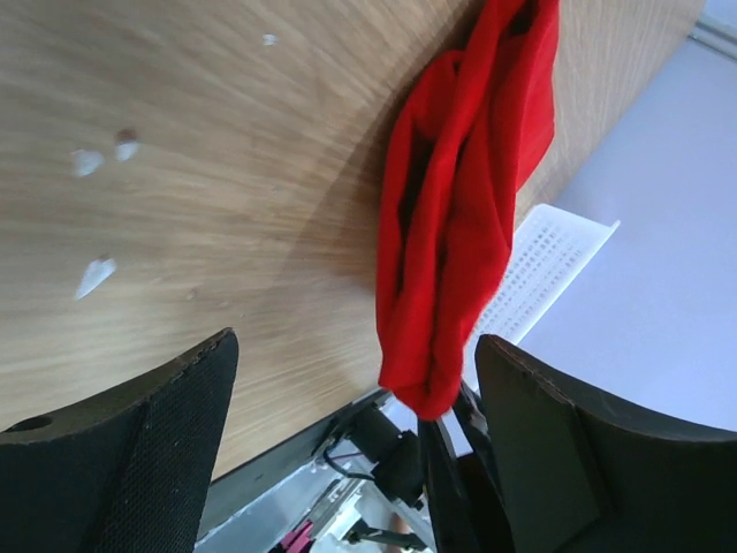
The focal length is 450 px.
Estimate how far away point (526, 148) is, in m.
0.318
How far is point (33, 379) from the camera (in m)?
0.149
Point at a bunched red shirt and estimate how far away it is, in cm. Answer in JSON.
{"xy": [461, 207], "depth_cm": 20.5}
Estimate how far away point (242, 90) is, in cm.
13.6
